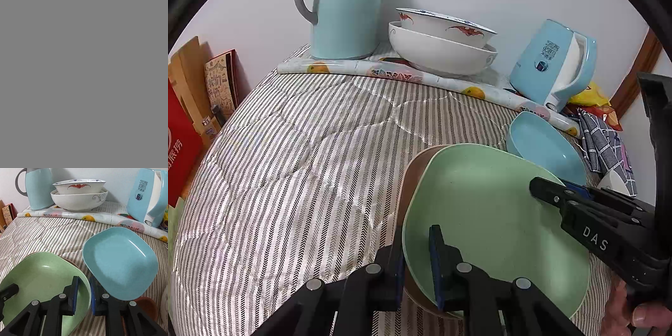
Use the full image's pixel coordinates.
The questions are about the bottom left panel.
does the teal thermos jug @ (38, 186) sit closer to the lens than the blue square plate @ (119, 262) does no
What's the depth of the spot at pixel (60, 183) in this frame? Report lengths in m. 0.261 m
What is the depth value of the green square plate @ (41, 273)? Report lengths in m. 0.144 m
